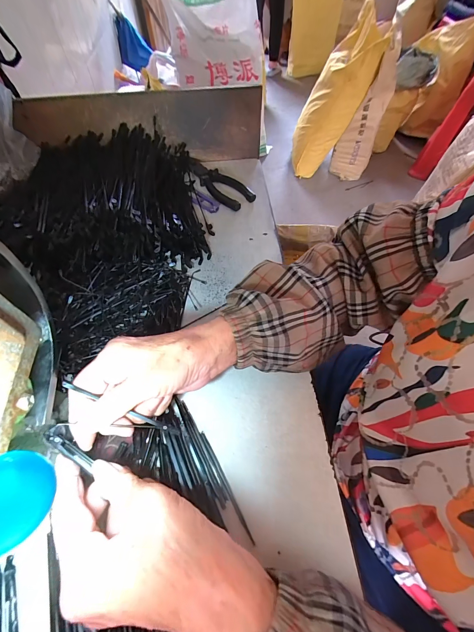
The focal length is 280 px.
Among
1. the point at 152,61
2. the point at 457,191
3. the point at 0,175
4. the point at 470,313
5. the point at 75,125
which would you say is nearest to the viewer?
the point at 470,313

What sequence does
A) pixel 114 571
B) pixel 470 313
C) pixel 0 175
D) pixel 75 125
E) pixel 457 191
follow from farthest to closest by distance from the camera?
pixel 75 125, pixel 0 175, pixel 457 191, pixel 470 313, pixel 114 571

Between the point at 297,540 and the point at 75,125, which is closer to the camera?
the point at 297,540

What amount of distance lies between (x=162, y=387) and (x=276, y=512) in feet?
0.484

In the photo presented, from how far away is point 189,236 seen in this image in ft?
1.265

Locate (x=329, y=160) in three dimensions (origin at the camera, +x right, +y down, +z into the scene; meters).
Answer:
(0.601, -1.013, 1.827)

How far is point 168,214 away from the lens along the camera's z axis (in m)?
0.399

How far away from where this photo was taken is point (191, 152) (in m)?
0.528

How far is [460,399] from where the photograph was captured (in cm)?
20.9

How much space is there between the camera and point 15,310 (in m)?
0.153

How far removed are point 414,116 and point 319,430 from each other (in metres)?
2.521

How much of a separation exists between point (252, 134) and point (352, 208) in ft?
4.606

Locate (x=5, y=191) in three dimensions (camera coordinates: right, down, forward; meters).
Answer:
(-0.341, -0.184, 0.413)

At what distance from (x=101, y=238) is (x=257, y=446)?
12.69 inches

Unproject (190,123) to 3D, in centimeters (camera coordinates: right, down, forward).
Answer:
(-8.2, -33.9, 49.3)

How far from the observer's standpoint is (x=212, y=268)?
1.288 ft

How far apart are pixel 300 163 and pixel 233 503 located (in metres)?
1.982

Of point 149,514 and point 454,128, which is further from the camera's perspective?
point 454,128

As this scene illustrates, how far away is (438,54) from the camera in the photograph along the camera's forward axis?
1.774 m

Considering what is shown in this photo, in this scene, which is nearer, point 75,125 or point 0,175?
point 0,175

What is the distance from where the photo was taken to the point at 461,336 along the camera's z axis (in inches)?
8.06

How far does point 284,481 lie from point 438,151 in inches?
85.76

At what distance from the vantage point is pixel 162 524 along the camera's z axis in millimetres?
157
